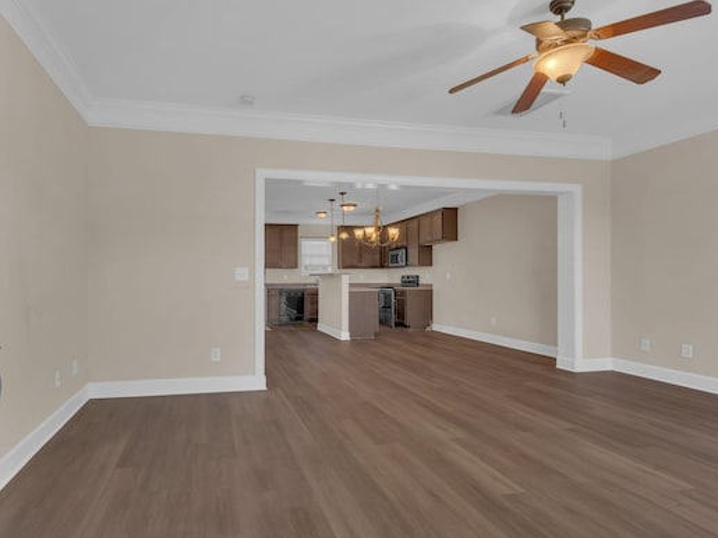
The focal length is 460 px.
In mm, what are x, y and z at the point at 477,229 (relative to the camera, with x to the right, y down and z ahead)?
(1919, -647, 7706)

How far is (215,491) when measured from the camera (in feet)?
7.10

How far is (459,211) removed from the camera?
8262mm

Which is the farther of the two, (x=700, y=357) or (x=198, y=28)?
(x=700, y=357)

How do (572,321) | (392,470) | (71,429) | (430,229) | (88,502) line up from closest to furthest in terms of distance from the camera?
(88,502)
(392,470)
(71,429)
(572,321)
(430,229)

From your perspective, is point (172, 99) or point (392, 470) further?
point (172, 99)

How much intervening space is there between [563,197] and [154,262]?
432 cm

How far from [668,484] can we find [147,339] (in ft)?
12.1

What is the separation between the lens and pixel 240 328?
4.11 m

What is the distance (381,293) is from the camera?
9647 millimetres

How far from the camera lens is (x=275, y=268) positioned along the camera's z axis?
10.2m

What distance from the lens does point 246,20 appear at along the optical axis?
2.67 meters

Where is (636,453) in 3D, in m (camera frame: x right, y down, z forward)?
(1.59, 1.06, 2.75)

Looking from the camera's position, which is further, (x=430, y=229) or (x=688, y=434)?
(x=430, y=229)

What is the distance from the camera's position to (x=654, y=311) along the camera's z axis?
479 cm

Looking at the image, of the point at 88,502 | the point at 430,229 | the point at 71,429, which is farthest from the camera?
the point at 430,229

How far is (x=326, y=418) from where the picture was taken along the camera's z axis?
3.30 metres

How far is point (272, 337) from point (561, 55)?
6.10 meters

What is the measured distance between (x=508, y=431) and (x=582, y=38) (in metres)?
2.32

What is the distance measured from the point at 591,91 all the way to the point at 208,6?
9.76 ft

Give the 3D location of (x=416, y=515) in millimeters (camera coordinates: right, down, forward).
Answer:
(241, 1054, 1994)

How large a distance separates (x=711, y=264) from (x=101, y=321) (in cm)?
533

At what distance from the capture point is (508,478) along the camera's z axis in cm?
238
